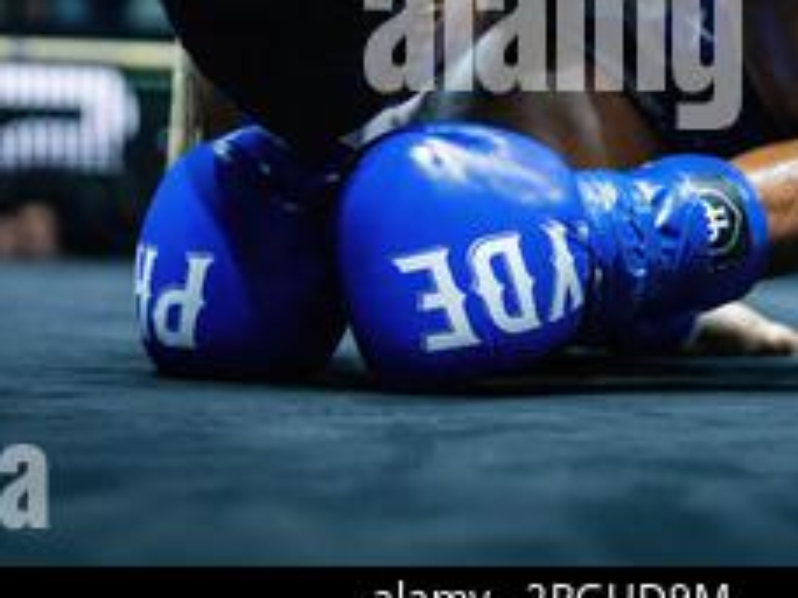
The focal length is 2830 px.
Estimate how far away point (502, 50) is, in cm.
220.2
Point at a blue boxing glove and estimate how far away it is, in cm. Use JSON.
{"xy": [530, 250], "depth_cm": 178.2}
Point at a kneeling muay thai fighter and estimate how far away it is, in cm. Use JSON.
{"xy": [600, 176], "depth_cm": 187.1}
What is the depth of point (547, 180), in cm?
181.6
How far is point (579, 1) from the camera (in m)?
2.164
